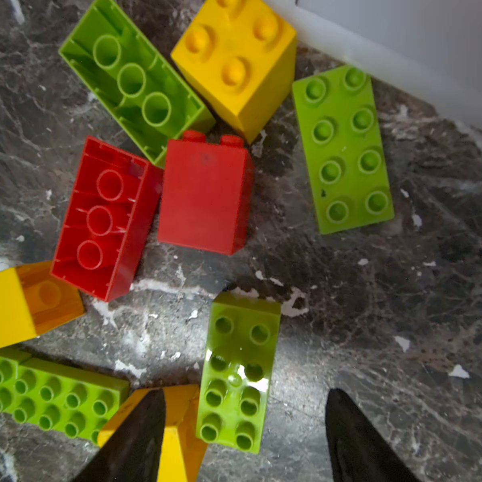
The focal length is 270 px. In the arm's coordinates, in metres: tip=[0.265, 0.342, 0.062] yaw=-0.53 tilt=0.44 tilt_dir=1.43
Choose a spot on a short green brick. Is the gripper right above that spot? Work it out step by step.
Short green brick: at (237, 333)
Where the gripper would land: (251, 366)
Error right in the image ≈ -0.006 m
Error up in the image ≈ 0.014 m
Image right, in the arm's axes = (cos(yaw), sin(yaw)) = (cos(-0.53), sin(-0.53)) = (0.863, -0.506)
Image up, in the arm's axes = (-sin(yaw), cos(yaw)) = (0.506, 0.863)
Move = error right × image right + error up × image up = -0.006 × (0.863, -0.506) + 0.014 × (0.506, 0.863) = (0.002, 0.015) m
New position = tip + move = (0.265, 0.342) + (0.002, 0.015) = (0.267, 0.357) m
Length of the move = √(0.002² + 0.015²) = 0.015 m
Lined up (within 0.02 m)? 0.015 < 0.02, so yes
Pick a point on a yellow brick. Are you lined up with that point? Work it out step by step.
Yellow brick: at (180, 421)
Where the gripper would land: (251, 366)
Error right in the image ≈ -0.032 m
Error up in the image ≈ -0.023 m
Image right, in the arm's axes = (cos(yaw), sin(yaw)) = (cos(-0.53), sin(-0.53)) = (0.863, -0.506)
Image up, in the arm's axes = (-sin(yaw), cos(yaw)) = (0.506, 0.863)
Move = error right × image right + error up × image up = -0.032 × (0.863, -0.506) + (-0.023) × (0.506, 0.863) = (-0.039, -0.004) m
New position = tip + move = (0.265, 0.342) + (-0.039, -0.004) = (0.226, 0.338) m
Length of the move = √((-0.039)² + (-0.004)²) = 0.039 m
Lined up (within 0.02 m)? 0.039 ≥ 0.02, so no
